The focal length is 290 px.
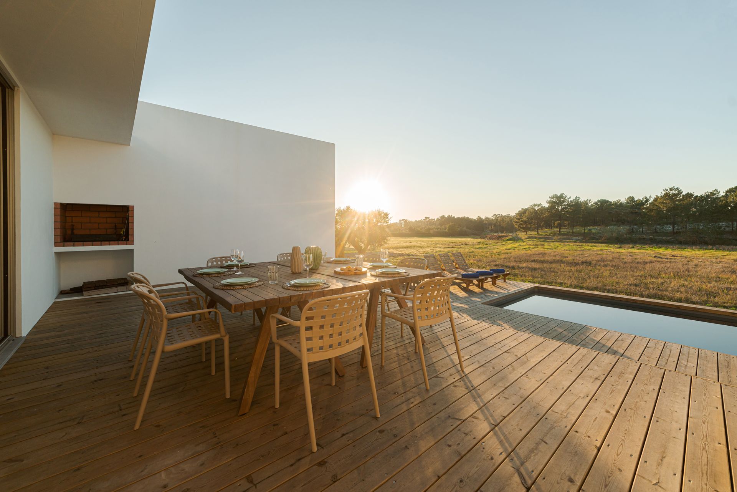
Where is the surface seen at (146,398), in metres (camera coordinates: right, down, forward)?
(-1.30, 0.89, 1.72)

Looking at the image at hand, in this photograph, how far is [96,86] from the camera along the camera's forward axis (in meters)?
3.19

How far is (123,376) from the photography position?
2.38m

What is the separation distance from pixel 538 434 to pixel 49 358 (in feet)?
13.0

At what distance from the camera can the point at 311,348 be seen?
1724 millimetres

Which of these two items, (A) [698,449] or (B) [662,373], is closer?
(A) [698,449]

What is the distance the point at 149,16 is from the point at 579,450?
4.00 metres

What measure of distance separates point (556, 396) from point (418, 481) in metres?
1.35

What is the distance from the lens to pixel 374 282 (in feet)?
8.05

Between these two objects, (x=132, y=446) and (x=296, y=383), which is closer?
(x=132, y=446)

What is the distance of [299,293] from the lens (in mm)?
2004

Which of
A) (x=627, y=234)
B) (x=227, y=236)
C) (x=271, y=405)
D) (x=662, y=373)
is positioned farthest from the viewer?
(x=627, y=234)

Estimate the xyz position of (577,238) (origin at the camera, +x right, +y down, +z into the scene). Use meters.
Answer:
(6.01, -0.21, 8.45)

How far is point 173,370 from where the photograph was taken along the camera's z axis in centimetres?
249

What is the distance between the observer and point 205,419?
5.98ft

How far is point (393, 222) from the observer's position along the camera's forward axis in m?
9.76

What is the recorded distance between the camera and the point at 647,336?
189 inches

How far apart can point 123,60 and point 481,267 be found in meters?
7.77

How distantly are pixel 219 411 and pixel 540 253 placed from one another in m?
9.06

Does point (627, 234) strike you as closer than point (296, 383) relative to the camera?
No

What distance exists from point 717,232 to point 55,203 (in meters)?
12.6

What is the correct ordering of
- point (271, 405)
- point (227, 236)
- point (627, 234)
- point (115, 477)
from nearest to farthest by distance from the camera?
1. point (115, 477)
2. point (271, 405)
3. point (227, 236)
4. point (627, 234)

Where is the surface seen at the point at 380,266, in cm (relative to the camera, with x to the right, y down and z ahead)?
(13, 23, 324)
